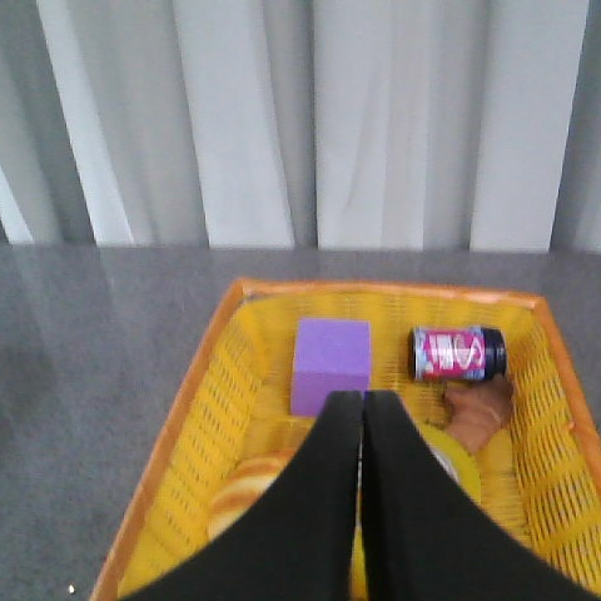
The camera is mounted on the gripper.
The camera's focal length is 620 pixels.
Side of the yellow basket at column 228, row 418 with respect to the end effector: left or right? left
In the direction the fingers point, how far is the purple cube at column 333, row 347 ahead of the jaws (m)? 0.344 meters
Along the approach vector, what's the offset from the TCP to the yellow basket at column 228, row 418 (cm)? 31.1 centimeters
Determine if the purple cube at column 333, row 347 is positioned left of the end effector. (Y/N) Y
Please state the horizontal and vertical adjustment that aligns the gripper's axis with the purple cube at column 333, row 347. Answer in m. left by 0.028 meters and down by 0.147 meters
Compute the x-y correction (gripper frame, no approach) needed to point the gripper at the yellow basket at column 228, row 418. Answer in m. left by 0.108 meters and down by 0.192 meters
